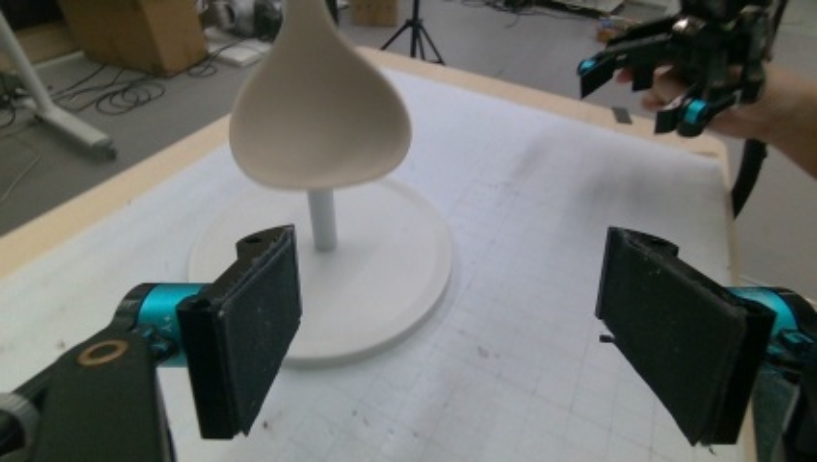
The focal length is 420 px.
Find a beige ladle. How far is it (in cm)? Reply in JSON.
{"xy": [318, 122], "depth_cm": 23.1}
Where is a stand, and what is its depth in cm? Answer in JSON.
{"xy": [413, 24], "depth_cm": 163.9}
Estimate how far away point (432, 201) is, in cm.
40.9
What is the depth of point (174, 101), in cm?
178.5
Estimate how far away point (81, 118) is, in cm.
164.2
